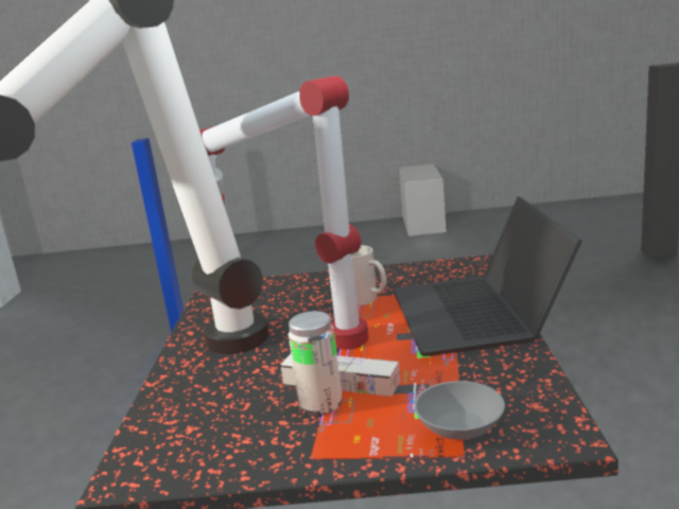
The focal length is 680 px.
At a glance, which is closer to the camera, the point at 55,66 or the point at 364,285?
the point at 55,66

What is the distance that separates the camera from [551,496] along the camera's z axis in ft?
6.173

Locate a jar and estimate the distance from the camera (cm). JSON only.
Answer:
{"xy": [315, 363], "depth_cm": 99.2}

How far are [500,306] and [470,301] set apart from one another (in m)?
0.062

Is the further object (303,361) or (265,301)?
(265,301)

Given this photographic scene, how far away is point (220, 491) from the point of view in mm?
887

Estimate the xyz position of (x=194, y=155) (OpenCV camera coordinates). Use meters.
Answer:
(-0.244, -0.167, 1.143)

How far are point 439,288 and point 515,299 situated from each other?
7.06 inches

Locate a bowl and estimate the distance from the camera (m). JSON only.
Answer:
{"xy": [459, 409], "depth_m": 0.990}

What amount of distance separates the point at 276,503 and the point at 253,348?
16.43 inches

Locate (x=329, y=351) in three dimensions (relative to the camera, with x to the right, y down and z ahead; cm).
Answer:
(-1.5, 14.4, 99.8)

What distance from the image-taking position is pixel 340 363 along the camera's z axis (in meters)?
1.099

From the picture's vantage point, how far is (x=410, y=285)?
1442 mm

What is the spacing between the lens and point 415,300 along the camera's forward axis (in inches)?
53.73

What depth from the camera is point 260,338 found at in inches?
50.17

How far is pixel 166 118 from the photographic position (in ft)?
3.634

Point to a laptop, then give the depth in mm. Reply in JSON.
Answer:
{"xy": [495, 294], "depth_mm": 1349}

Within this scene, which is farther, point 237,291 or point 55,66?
point 237,291

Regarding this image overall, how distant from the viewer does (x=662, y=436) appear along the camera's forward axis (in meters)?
2.077

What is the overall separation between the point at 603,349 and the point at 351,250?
179.7 cm
